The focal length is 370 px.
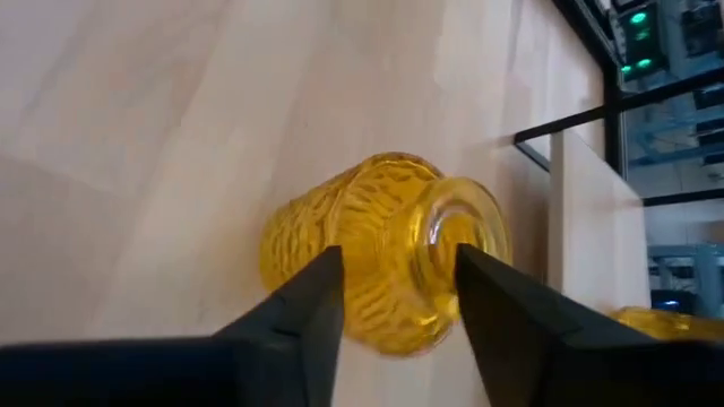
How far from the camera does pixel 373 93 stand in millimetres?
235

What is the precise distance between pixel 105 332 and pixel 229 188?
0.237ft

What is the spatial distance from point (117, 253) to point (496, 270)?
133 millimetres

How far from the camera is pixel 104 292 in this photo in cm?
13.3

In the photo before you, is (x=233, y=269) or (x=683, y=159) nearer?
(x=233, y=269)

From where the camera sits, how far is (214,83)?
170 millimetres

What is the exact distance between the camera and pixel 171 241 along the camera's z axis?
0.15m

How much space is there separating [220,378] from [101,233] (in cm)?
12.8

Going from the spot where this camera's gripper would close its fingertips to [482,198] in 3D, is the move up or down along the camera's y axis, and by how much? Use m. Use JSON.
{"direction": "up", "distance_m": 0.021}

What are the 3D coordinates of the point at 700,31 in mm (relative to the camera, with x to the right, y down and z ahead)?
(2633, -1350, 2839)

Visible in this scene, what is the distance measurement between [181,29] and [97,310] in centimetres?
12.2

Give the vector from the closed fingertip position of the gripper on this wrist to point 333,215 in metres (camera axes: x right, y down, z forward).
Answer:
(-0.020, -0.015, 0.015)

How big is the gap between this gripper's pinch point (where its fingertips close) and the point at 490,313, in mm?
33

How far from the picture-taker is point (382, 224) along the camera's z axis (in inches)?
4.38

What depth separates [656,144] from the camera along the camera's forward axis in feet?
9.83

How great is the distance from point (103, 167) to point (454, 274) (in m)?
0.13

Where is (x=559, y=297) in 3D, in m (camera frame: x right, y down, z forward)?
(0.040, 0.019, 0.074)

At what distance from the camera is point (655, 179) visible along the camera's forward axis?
295.1 centimetres

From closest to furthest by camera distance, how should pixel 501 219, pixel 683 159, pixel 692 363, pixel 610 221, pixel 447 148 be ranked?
pixel 692 363
pixel 501 219
pixel 447 148
pixel 610 221
pixel 683 159

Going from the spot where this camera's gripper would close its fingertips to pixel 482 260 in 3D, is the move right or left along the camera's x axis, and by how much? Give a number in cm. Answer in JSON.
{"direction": "right", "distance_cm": 2.0}

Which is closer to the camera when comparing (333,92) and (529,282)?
(529,282)

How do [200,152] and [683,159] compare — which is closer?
[200,152]

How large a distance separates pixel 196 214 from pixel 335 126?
92 millimetres

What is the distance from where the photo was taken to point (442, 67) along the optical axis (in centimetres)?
28.6

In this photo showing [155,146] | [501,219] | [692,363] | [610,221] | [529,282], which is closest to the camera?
[692,363]

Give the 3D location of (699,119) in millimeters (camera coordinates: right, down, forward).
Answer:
(2637, -670, 2844)

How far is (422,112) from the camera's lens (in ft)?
0.86
